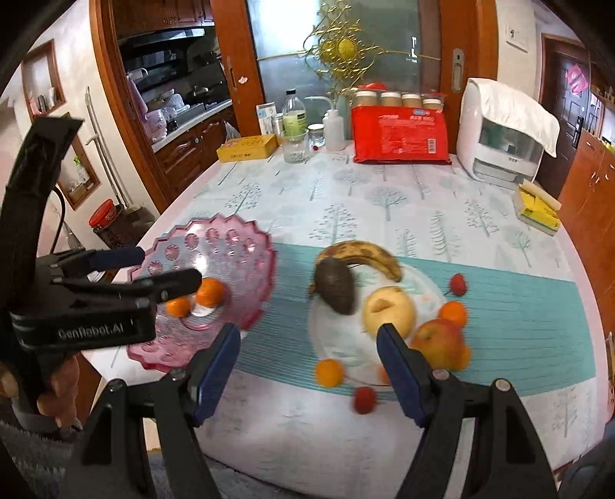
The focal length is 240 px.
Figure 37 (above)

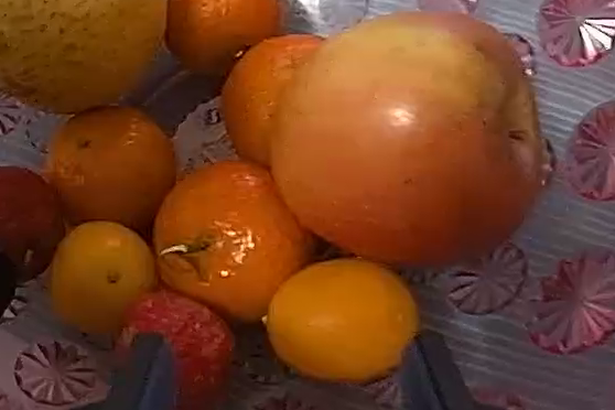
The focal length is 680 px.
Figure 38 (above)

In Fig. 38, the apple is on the right.
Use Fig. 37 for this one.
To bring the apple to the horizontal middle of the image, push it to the left.
